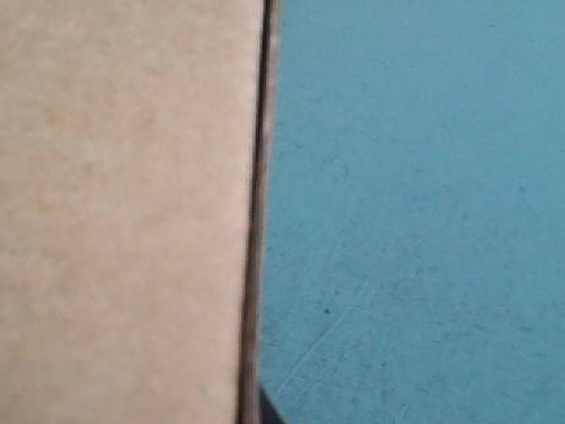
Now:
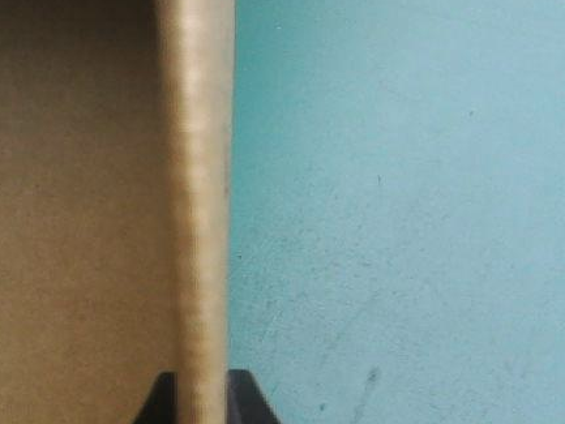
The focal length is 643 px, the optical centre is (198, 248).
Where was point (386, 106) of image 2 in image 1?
[514, 82]
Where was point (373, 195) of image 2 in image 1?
[517, 216]
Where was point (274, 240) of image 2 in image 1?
[379, 284]
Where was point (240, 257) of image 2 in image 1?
[329, 312]
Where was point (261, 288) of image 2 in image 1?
[369, 368]
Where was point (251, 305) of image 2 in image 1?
[356, 398]
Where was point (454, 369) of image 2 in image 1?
out of view
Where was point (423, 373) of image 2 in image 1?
out of view
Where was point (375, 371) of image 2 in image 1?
out of view
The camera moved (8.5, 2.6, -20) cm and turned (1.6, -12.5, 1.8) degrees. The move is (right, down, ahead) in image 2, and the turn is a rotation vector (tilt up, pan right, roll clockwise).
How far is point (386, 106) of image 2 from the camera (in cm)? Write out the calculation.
In image 1: (514, 82)
Lens distortion: small
Without the rotation = (514, 82) rotated by (-1.6, 12.5, -1.8) degrees = (703, 65)
Parallax in x = 703 - 386 = 317 px
Pixels from centre = 703 - 198 = 505 px
Depth = (focal length × move right - pixels from centre × move ahead) / parallax = (643 × 8.5 - 505 × (-20)) / 317 = (5465.5 - (-10100)) / 317 = 15565.5 / 317 = 49.1 cm
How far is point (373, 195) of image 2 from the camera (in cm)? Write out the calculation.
In image 1: (517, 216)
Lens distortion: small
Without the rotation = (517, 216) rotated by (-1.6, 12.5, -1.8) degrees = (715, 217)
Parallax in x = 715 - 373 = 342 px
Pixels from centre = 715 - 198 = 517 px
Depth = (focal length × move right - pixels from centre × move ahead) / parallax = (643 × 8.5 - 517 × (-20)) / 342 = (5465.5 - (-10340)) / 342 = 15805.5 / 342 = 46.2 cm
